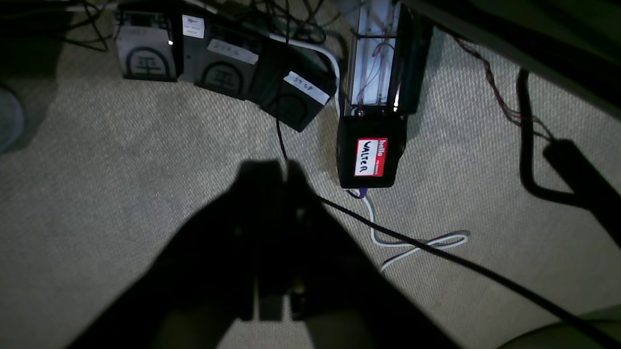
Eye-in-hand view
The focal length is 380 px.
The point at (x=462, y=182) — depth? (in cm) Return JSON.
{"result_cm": 72.2}

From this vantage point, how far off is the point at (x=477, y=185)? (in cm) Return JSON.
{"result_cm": 72.7}

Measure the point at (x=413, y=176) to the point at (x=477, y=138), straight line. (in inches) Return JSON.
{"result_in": 4.8}

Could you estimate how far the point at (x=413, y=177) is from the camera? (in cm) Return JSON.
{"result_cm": 70.7}

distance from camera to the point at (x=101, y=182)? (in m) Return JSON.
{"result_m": 0.621}

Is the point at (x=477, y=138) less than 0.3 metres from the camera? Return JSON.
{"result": false}

